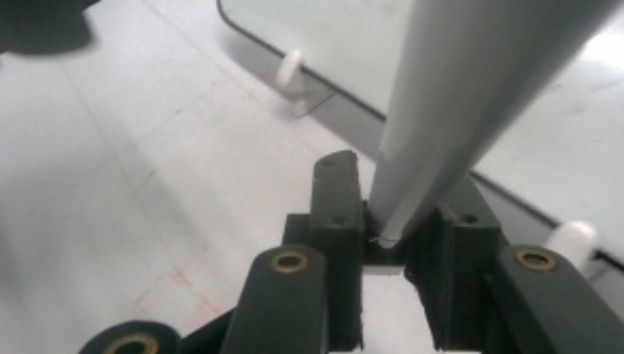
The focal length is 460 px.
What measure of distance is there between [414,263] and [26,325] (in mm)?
228

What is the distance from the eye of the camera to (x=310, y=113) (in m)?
0.274

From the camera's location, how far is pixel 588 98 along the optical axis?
0.147 m

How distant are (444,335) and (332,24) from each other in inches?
7.61

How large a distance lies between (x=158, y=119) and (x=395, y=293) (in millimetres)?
207

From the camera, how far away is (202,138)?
0.953 ft

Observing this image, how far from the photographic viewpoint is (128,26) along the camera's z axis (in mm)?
418

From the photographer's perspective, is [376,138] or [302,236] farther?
[376,138]

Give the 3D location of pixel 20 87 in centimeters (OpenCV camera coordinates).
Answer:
(-24.6, -7.6, 40.3)

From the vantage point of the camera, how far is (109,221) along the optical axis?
0.887ft

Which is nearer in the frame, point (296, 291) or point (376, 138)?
point (296, 291)

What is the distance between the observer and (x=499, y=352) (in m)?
0.072

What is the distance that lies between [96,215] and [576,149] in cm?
25.1

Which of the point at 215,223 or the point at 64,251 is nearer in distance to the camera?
the point at 215,223

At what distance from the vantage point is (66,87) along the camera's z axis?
0.380m

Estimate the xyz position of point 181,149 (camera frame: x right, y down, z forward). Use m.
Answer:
(-0.080, -0.017, 0.291)

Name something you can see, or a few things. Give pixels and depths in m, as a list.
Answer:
- slim grey-white marker [487,45]: 0.037 m

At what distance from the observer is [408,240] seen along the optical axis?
95 mm
